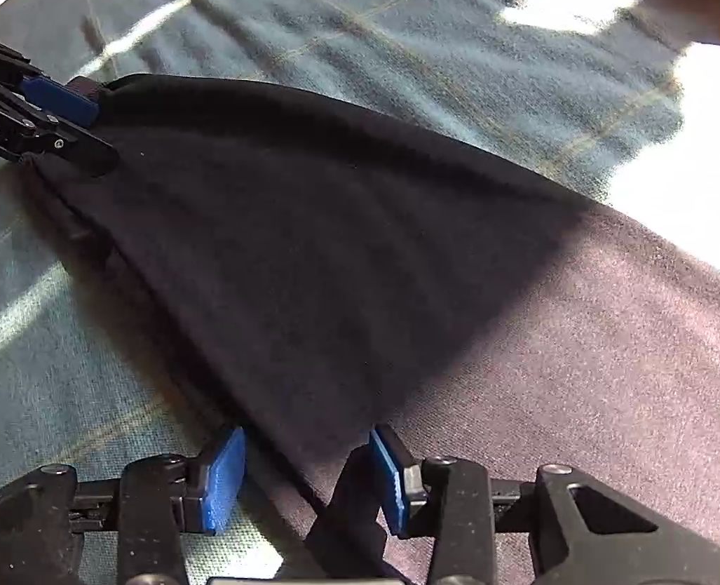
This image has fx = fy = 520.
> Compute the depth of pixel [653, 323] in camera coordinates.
165 mm.
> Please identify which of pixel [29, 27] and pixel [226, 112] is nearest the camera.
Pixel [226, 112].
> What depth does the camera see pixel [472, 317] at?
181 mm.
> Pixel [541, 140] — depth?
219 mm.
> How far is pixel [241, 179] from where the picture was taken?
236 mm.
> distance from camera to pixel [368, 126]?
236 mm.
